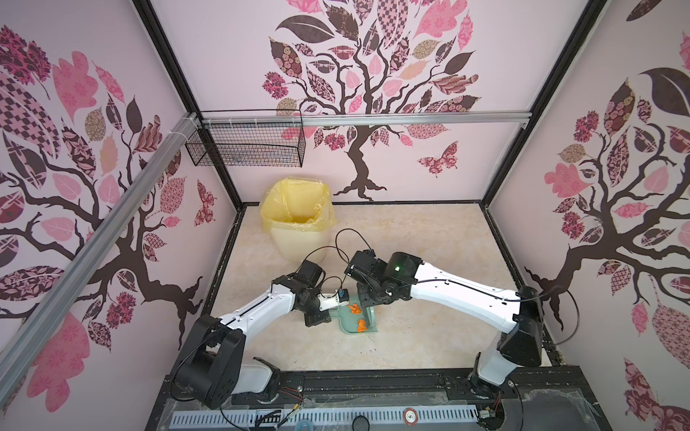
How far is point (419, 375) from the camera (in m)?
0.789
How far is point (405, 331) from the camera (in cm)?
86.5
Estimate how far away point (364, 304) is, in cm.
65.7
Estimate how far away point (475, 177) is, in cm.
121.1
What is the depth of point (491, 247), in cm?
108.1
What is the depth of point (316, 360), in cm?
81.1
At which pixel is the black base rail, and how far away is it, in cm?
(546, 401), 74.1 cm
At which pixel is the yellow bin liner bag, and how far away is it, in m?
(288, 203), 0.999 m
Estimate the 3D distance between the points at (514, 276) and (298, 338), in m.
0.865
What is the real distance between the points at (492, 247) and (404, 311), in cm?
48.2
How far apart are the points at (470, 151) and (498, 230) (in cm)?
39.0
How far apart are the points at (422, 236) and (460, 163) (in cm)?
36.7
